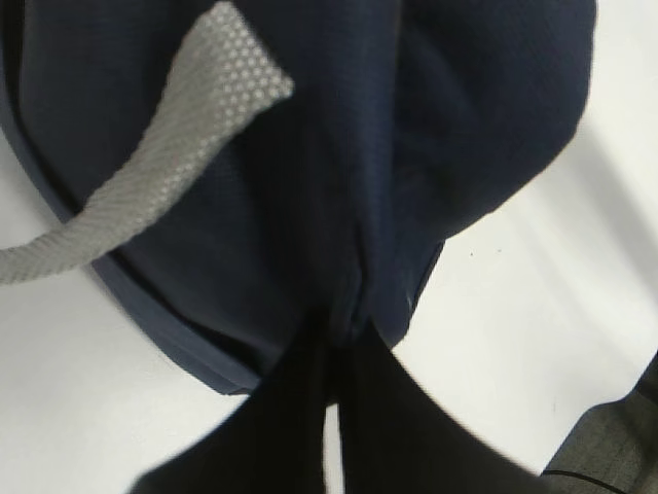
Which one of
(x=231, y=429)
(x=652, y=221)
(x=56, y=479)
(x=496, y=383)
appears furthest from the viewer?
(x=652, y=221)

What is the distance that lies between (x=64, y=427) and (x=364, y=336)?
0.206 meters

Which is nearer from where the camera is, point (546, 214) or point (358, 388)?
point (358, 388)

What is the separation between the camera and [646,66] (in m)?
0.525

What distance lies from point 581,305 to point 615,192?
118 mm

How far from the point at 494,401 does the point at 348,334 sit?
289 millimetres

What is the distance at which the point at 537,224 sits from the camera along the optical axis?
40.8cm

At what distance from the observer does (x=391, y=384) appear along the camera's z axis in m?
0.085

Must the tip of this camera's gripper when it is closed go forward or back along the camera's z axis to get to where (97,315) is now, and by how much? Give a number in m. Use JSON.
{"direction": "forward", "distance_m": 0.139}

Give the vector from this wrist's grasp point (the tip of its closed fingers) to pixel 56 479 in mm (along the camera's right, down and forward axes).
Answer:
(-129, 84, 116)

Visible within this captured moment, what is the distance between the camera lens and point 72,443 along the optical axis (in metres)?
0.243

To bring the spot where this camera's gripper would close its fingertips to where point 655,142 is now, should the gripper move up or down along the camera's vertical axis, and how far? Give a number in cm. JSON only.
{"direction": "up", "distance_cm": 11.8}

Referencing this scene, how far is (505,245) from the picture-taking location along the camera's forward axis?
389mm

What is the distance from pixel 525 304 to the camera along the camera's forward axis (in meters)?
0.385

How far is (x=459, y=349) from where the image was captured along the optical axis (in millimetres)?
350

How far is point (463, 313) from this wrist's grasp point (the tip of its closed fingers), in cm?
25.7

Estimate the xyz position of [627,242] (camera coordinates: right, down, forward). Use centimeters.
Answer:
(26.3, 1.1, 45.0)

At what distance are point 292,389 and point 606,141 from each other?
1.566 feet

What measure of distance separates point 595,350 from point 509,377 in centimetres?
9.4

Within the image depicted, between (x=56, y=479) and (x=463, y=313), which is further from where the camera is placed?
(x=463, y=313)

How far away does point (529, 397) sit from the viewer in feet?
1.205

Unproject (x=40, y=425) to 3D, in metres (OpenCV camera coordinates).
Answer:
(-0.135, 0.092, 0.239)

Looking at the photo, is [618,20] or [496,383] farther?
[618,20]

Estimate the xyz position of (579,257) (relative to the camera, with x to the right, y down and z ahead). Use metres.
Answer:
(0.206, 0.023, 0.420)

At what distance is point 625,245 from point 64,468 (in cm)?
44.8

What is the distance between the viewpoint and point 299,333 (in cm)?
10.4

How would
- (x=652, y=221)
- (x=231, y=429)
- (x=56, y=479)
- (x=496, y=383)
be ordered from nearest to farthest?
(x=231, y=429)
(x=56, y=479)
(x=496, y=383)
(x=652, y=221)
